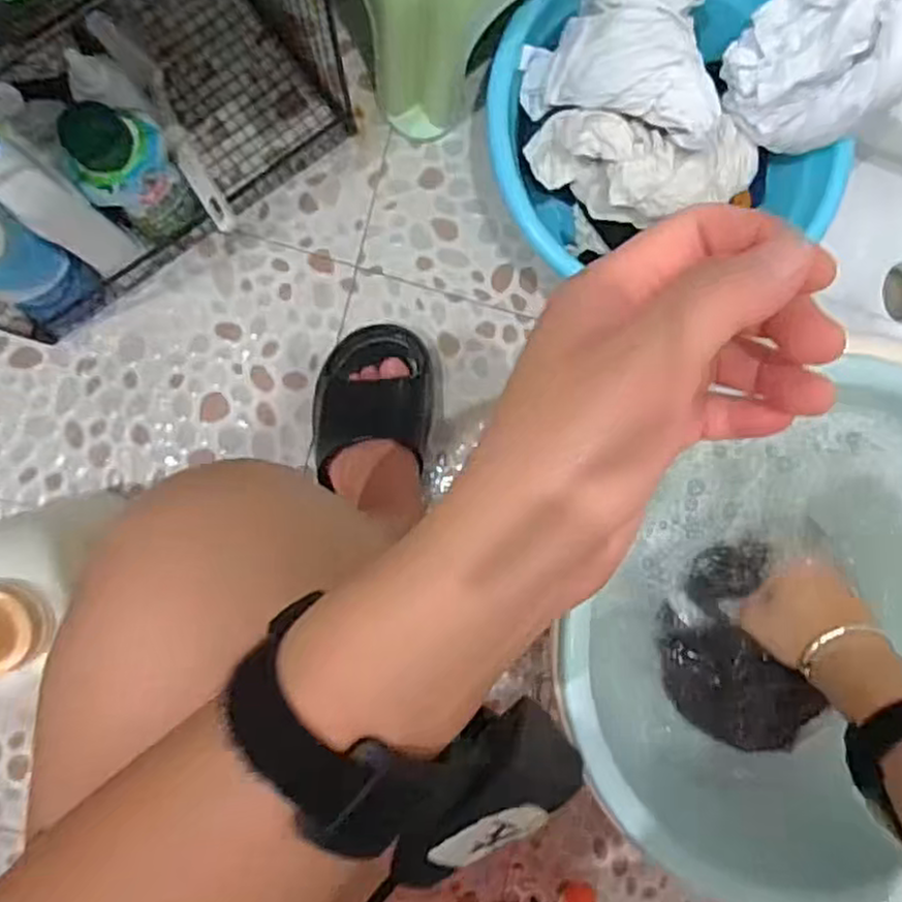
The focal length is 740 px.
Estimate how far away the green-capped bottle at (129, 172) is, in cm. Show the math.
Edges: (86, 100), (163, 243)
Actual size ≈ 13.6 cm
Apparent size = √((163 - 86)² + (243 - 100)²) = 162 px
Distance from the camera = focal length · actual size / apparent size = 740 · 13.6 / 162 = 62.1 cm
